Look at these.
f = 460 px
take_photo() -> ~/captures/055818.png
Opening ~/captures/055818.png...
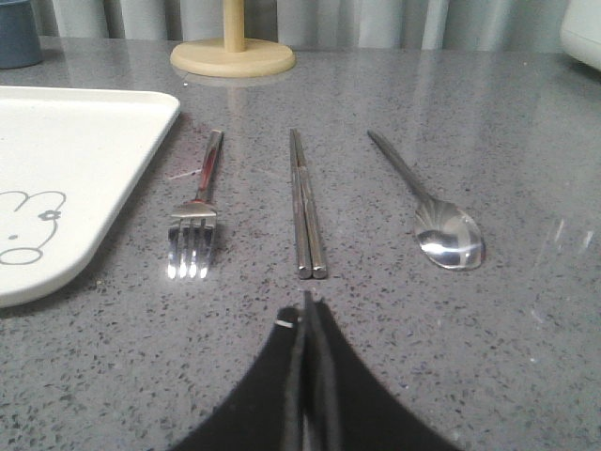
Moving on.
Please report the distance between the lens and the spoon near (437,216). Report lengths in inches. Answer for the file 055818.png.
10.9 in.
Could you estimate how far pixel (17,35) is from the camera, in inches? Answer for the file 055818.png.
Roughly 19.8 in from the viewpoint.
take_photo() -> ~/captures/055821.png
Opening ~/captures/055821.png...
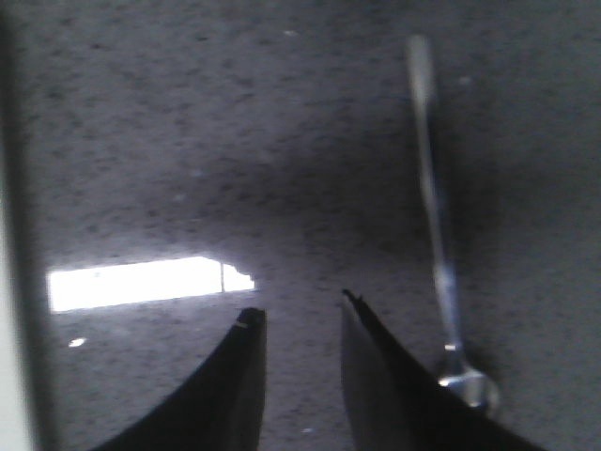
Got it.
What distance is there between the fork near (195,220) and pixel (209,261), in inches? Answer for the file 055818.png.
That's roughly 1.0 in.
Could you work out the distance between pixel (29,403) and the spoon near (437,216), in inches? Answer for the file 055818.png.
Just about 8.6 in.
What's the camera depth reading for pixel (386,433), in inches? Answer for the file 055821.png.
I'd say 2.8 in.
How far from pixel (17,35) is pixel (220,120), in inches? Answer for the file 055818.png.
Approximately 11.0 in.
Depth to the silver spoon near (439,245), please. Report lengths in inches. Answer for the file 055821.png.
Around 7.9 in.
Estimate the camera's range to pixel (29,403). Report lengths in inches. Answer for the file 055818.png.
It's 6.4 in away.
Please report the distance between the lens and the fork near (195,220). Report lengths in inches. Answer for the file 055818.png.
I'd estimate 9.6 in.
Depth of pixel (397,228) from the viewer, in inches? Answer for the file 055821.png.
Estimated at 7.9 in.
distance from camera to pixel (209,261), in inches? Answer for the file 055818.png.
About 9.2 in.
